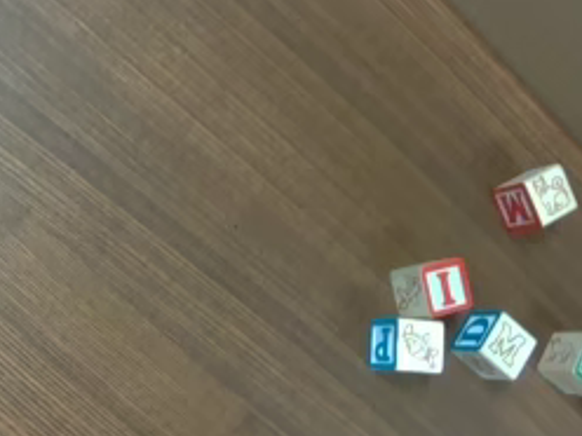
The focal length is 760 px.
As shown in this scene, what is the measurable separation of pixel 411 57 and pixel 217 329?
0.717 feet

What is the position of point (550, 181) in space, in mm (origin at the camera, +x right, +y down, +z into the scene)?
(154, -20, 503)

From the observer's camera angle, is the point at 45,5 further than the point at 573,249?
No

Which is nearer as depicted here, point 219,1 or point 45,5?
point 45,5

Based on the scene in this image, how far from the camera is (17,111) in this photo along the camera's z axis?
0.398 meters

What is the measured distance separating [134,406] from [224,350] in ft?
0.197

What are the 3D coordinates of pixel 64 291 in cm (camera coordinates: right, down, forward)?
(-12.1, 3.9, 39.3)

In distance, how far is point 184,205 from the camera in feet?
1.414

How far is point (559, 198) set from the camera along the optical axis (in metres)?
0.504

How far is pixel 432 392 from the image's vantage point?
1.576 ft

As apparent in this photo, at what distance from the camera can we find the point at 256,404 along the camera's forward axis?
1.408ft

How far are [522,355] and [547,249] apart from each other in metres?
0.092

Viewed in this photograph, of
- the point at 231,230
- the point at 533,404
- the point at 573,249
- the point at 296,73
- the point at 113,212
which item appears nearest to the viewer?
the point at 113,212

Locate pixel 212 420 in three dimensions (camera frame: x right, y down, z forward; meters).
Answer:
(-0.044, 0.113, 0.416)

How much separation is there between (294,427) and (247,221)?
0.400 ft

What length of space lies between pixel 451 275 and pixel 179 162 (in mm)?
169

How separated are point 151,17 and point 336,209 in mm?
157

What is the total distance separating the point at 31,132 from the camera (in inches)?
15.75

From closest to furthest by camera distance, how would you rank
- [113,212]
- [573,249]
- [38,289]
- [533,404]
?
[38,289] < [113,212] < [533,404] < [573,249]

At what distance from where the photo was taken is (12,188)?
39.0 cm

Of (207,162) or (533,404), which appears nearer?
(207,162)

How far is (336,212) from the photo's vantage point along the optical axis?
47.3 centimetres

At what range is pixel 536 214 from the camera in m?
0.496
